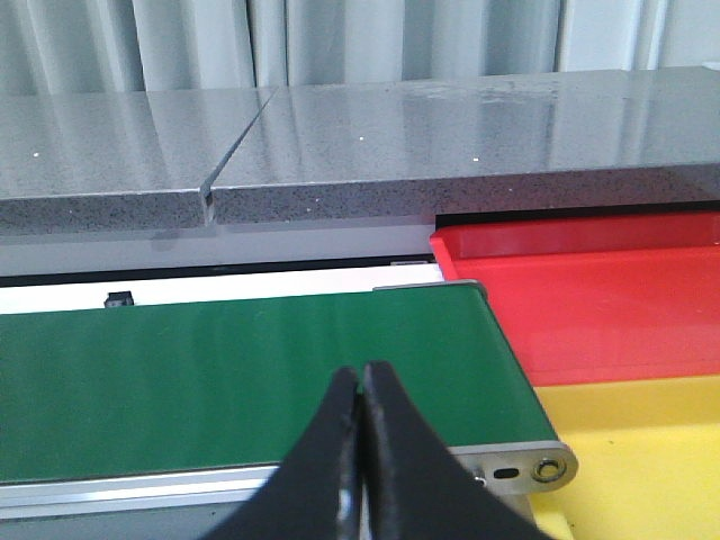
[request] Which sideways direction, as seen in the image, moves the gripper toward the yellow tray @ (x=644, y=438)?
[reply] right
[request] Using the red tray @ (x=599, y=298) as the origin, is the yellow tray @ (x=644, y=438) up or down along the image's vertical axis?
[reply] down
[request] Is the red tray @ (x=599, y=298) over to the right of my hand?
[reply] Yes.
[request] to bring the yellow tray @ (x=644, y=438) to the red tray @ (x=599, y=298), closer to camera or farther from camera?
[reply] farther
